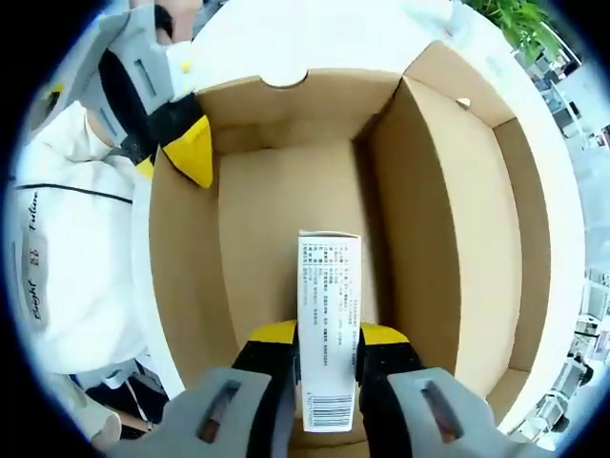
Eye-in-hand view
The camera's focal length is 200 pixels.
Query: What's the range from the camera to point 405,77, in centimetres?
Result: Estimated at 9.3 centimetres.
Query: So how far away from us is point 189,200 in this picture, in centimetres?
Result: That's 12.3 centimetres.
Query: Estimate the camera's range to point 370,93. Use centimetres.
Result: I'd estimate 10.8 centimetres.
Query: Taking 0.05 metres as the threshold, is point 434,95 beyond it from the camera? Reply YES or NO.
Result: YES
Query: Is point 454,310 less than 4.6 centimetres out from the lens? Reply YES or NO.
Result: NO
